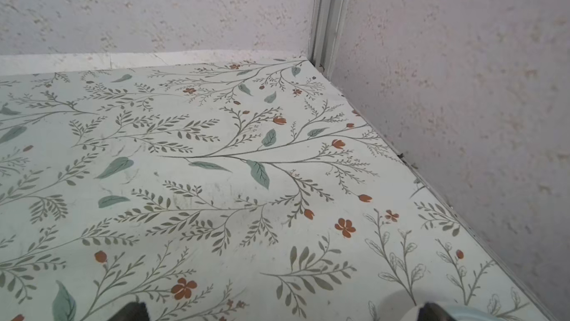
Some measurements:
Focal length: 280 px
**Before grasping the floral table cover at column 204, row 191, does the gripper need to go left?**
Yep

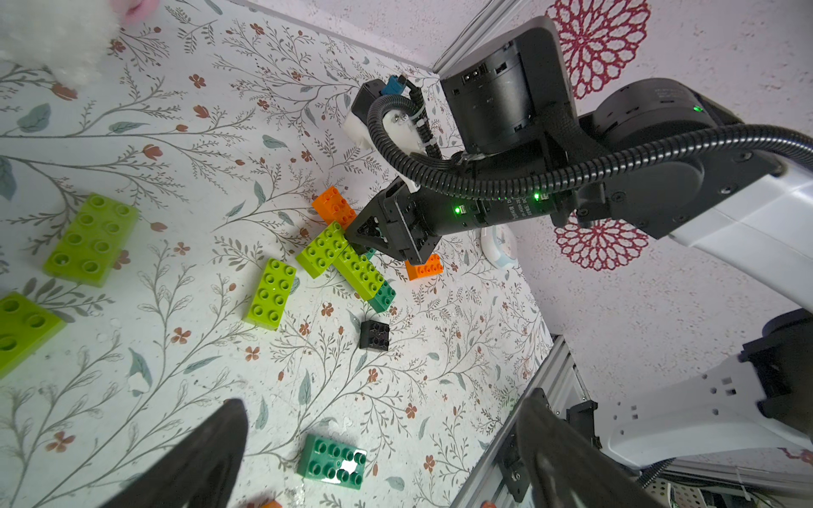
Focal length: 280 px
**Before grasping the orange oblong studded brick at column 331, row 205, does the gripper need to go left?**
Yep

